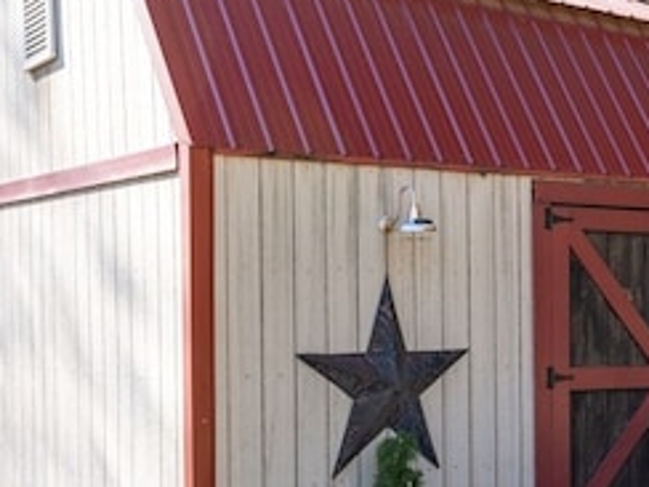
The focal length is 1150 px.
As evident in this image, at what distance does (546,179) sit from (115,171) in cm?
250

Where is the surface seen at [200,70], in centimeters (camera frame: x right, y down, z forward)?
(-60, -86, 599)

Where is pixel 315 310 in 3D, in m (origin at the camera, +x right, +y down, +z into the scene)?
(-0.04, 0.35, 6.06)

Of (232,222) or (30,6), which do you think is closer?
(232,222)

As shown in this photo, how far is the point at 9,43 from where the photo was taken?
7867 millimetres

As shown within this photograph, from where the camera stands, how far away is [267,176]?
235 inches

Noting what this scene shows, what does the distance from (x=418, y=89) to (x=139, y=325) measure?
2062 millimetres

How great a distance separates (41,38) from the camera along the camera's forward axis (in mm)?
7369

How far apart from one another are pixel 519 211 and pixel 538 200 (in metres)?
0.16

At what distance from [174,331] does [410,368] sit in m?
1.32

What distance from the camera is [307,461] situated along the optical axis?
19.6ft

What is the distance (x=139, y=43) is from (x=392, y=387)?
2245mm

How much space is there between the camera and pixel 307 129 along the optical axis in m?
6.10

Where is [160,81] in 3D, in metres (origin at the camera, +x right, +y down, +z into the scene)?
(-0.79, -0.80, 5.97)

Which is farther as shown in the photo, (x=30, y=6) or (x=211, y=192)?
(x=30, y=6)

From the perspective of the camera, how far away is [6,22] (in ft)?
26.0

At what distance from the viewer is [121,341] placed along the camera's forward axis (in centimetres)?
638

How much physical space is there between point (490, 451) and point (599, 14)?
3.13 m

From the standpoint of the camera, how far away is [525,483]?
6.73m

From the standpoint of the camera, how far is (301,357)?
6.00 metres
